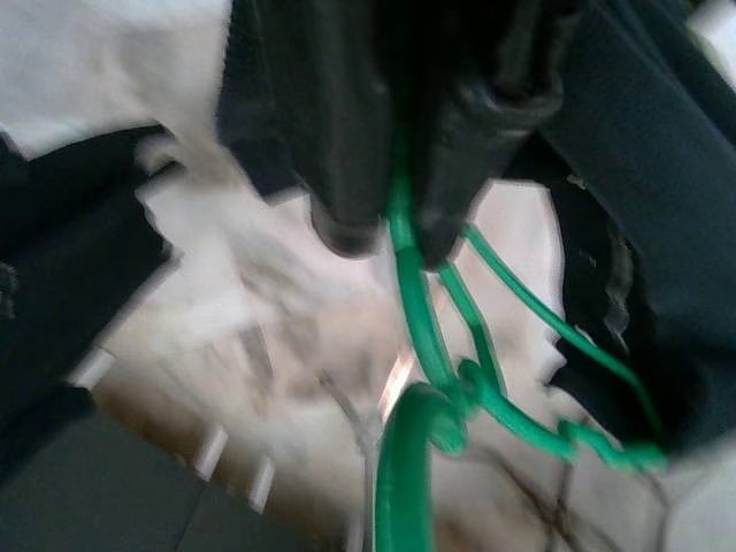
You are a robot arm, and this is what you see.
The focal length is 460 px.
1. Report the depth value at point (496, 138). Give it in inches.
about 2.6 in
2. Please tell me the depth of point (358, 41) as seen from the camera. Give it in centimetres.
about 6.7 cm
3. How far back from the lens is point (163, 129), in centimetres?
about 79.1 cm
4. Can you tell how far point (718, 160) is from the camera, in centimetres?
about 9.4 cm
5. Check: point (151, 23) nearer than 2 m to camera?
yes
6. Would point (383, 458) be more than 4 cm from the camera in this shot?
yes
